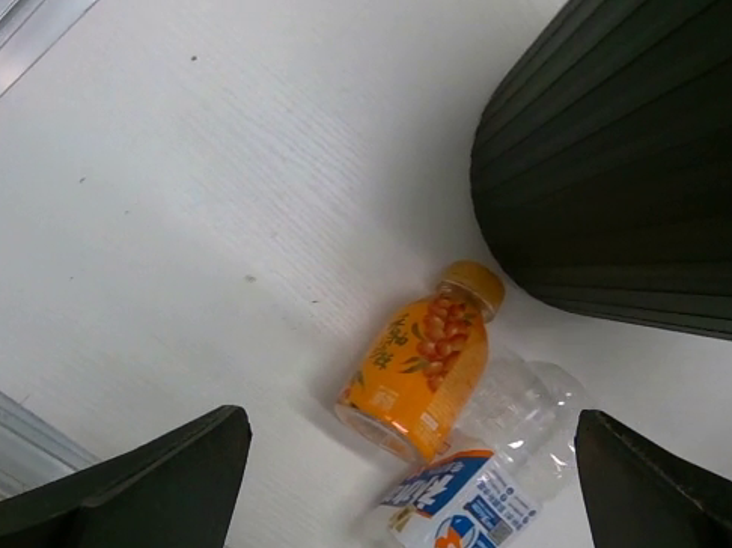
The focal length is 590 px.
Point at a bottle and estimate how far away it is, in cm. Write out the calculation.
Position in the image: (405, 395)
Opposite edges: (386, 327), (475, 384)
Size in the image = √((475 − 386)² + (384 − 327)²) = 106 px
True size ≈ 5.9 cm
Distance = focal length × true size / size in the image = 590 × 5.9 / 106 = 32.8 cm
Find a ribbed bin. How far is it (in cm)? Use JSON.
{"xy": [677, 175], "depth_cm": 19.5}
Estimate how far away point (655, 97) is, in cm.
19.6
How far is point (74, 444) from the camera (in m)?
0.330
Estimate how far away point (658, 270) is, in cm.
23.2
